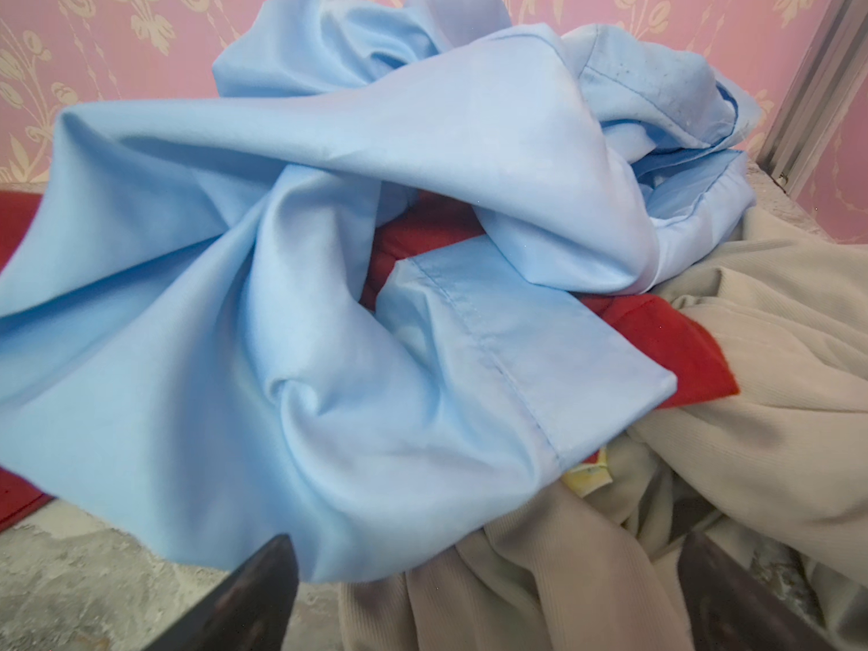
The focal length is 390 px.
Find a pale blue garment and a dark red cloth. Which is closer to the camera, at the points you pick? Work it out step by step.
Pale blue garment: pixel (172, 369), depth ≈ 9.5 cm
Dark red cloth: pixel (682, 354), depth ≈ 14.3 cm
Comparison: 9.5 < 14.3
Closer: pale blue garment
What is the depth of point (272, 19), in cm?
22.3
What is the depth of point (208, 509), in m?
0.094
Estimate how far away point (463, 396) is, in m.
0.124
